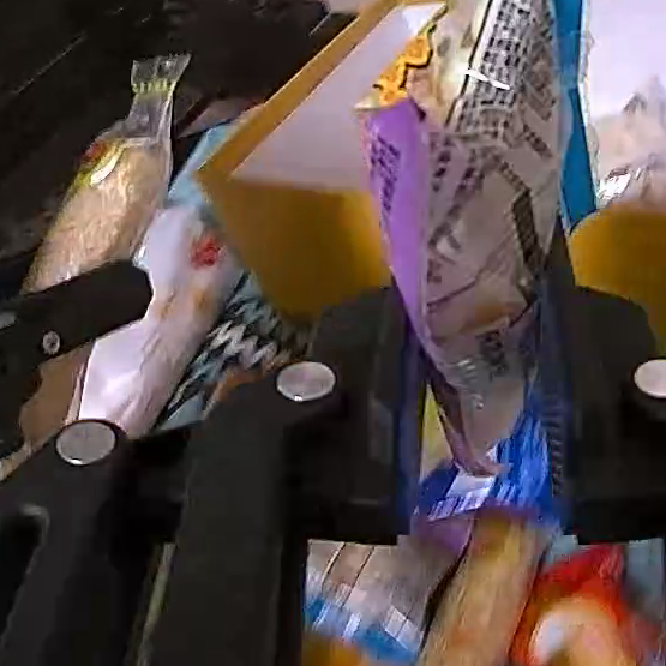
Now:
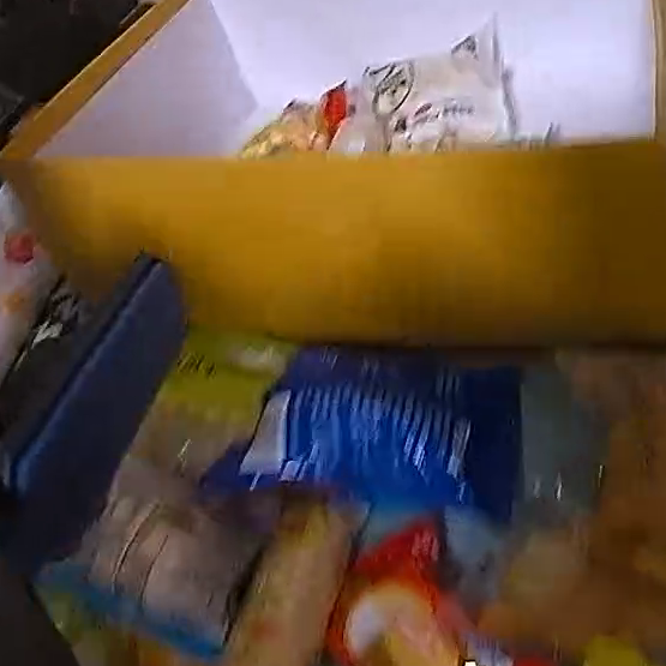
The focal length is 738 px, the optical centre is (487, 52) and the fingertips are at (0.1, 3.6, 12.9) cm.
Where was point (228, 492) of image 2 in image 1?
[440, 512]
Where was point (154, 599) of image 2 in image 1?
[354, 606]
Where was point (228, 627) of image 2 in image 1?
[424, 634]
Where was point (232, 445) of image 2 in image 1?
[439, 467]
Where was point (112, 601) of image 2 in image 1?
[315, 608]
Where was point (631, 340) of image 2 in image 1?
out of view
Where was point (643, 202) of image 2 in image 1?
out of view
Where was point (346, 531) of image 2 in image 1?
[534, 550]
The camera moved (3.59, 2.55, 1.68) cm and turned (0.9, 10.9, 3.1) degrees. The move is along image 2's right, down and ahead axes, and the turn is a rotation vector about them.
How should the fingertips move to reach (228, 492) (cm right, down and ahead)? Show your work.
In image 1: (440, 512)
Lens distortion: too large to triangulate
Depth by eye ~ 21.7 cm
Right of the camera ~ -9.2 cm
Down from the camera ~ 15.7 cm
From the fingertips = (right, down, depth) - fingertips = (-9.2, 15.7, 21.7) - (0.1, 3.6, 12.9) = (-9.3, 12.1, 8.8) cm
Between the fingers? no
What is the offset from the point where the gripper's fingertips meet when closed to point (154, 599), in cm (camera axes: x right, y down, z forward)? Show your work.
In image 1: (354, 606)
Lens distortion: too large to triangulate
Depth by eye ~ 17.6 cm
Right of the camera ~ -11.1 cm
Down from the camera ~ 18.2 cm
From the fingertips = (right, down, depth) - fingertips = (-11.1, 18.2, 17.6) - (0.1, 3.6, 12.9) = (-11.2, 14.6, 4.7) cm
Between the fingers? no
